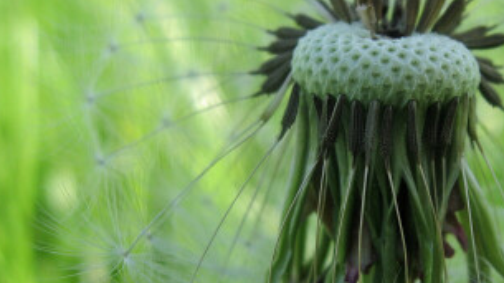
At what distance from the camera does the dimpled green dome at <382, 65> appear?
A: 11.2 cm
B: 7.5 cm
B
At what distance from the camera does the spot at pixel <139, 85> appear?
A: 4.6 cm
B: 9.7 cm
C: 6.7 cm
B
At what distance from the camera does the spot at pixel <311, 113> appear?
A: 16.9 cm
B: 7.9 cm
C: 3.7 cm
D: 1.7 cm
B
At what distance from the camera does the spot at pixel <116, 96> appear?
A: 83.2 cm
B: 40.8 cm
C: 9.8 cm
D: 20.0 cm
C
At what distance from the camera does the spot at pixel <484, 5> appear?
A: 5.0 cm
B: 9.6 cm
B
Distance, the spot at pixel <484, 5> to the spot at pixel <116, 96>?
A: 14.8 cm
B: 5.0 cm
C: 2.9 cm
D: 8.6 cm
C
